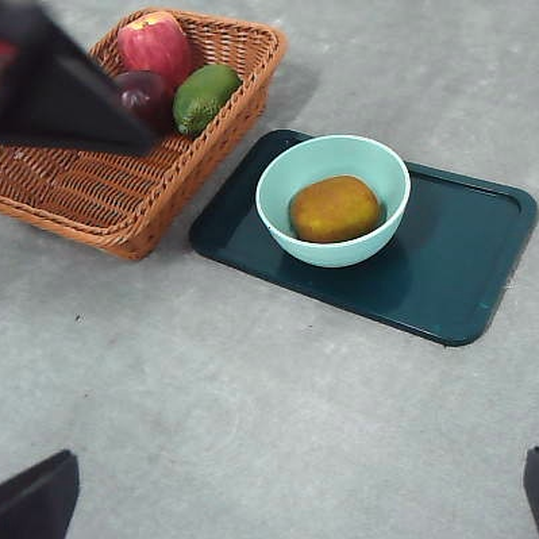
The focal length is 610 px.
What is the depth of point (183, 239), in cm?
54.3
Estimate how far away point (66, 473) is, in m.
0.118
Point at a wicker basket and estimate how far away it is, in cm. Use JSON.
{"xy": [89, 189], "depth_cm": 58.0}
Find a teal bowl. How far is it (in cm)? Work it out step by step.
Pixel: (341, 154)
Opposite edges: (255, 201), (408, 201)
Apparent span = 408 − 255 = 153 px
Actual span ≈ 11.8 cm
Distance from the camera = focal length × actual span ÷ apparent span = 610 × 11.8 ÷ 153 = 47.0 cm
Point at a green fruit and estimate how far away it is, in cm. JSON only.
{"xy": [206, 95], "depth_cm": 55.7}
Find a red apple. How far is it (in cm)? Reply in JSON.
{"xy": [158, 41], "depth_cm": 58.6}
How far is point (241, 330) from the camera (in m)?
0.482
